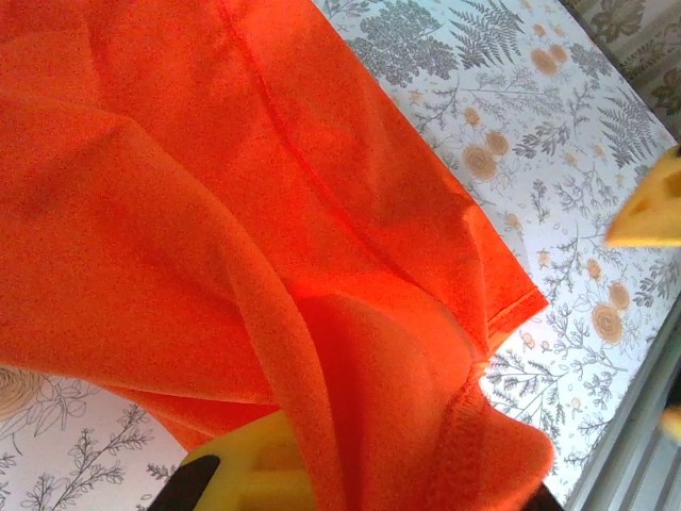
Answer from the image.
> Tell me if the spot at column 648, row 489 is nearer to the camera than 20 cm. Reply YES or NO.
NO
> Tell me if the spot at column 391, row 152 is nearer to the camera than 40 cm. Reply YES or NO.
YES
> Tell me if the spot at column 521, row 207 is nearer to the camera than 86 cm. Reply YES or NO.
YES
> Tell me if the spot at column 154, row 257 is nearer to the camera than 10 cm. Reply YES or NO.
NO
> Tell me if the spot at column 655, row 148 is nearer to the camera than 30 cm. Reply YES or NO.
NO
